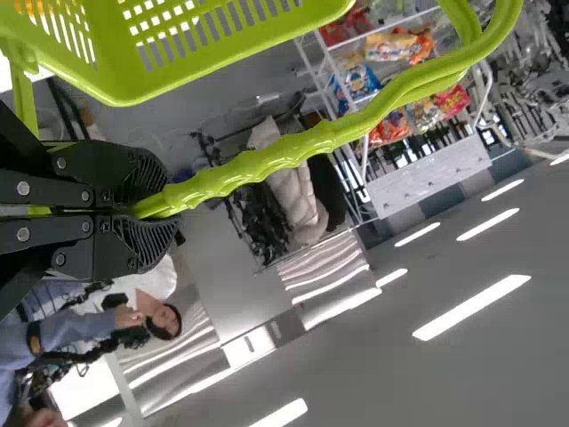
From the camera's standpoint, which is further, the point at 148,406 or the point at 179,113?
the point at 148,406

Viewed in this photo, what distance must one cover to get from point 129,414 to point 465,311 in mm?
3560

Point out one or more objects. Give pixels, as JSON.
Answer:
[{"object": "ribbed green handle", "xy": [266, 159]}]

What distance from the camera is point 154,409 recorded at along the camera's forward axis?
3694mm

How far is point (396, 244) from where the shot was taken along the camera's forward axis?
26.844 ft

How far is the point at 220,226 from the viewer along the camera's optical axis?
5099mm

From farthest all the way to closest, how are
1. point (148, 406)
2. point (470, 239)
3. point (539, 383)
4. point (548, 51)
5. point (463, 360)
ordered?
point (470, 239) > point (148, 406) > point (548, 51) > point (463, 360) > point (539, 383)

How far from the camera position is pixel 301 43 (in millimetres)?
1829

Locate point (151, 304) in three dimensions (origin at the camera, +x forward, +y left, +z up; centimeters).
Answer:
(229.3, 87.1, -62.4)

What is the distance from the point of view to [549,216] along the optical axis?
191.19 inches

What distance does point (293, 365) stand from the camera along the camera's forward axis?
4.010m

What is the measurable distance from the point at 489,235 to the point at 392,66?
4.510 metres

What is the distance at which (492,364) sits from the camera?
240.3 centimetres

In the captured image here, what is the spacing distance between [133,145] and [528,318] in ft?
11.919

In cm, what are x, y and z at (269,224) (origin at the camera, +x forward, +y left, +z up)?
(346.9, 13.8, -14.3)

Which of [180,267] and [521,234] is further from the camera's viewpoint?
[521,234]

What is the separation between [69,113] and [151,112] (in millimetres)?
641

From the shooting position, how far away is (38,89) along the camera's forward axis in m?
2.022
